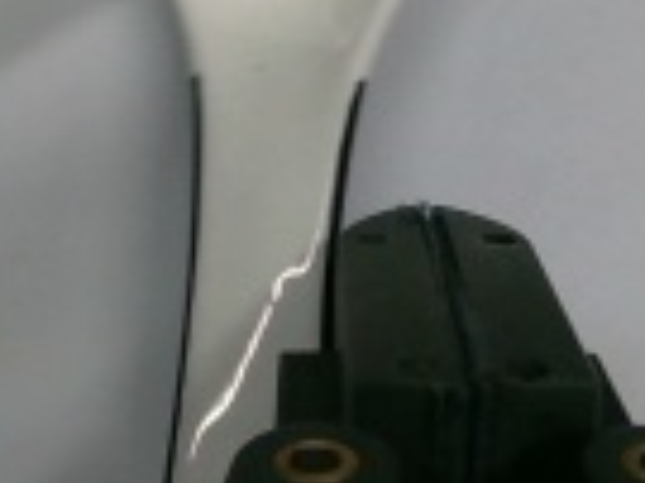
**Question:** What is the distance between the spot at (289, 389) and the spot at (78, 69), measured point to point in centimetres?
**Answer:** About 6.0 cm

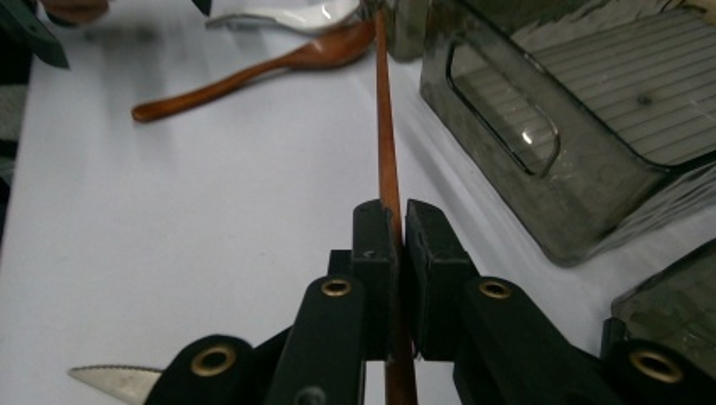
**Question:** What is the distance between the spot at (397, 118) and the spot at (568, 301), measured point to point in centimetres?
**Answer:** About 14.2 cm

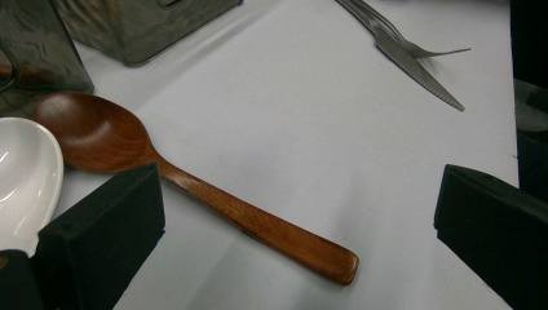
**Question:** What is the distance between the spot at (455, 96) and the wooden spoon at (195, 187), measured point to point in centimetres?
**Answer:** About 21.0 cm

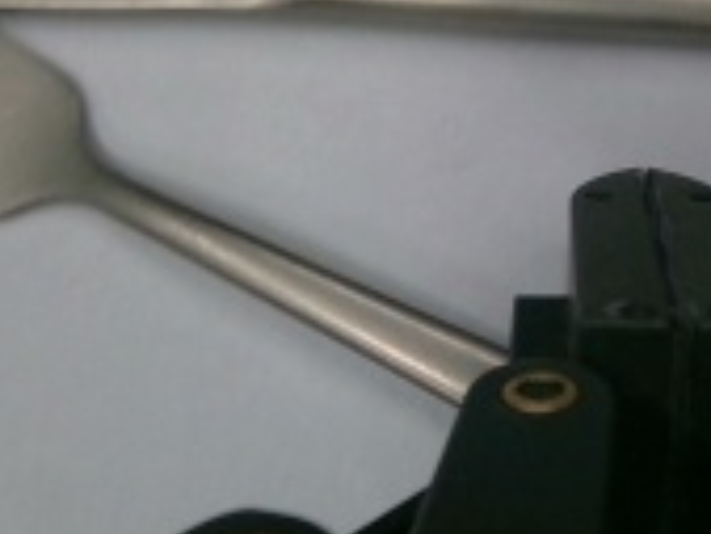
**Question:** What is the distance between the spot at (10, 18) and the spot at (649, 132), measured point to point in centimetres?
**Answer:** About 8.8 cm

